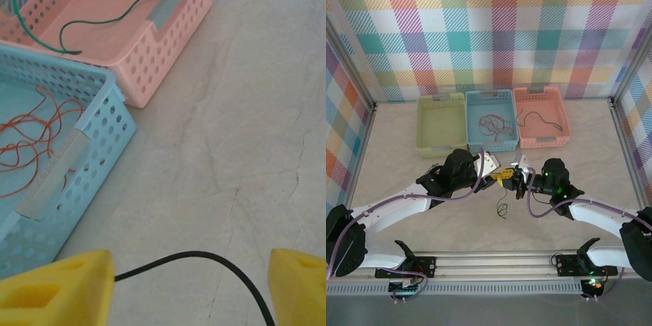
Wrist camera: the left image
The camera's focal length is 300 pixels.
TCP correction for the pink basket at (176, 37): 1.4 centimeters left, then 3.9 centimeters up
hand lateral shift for the blue basket at (101, 143): 8.5 centimeters left
fingertip plane to the pink basket at (176, 37): 31.5 centimeters
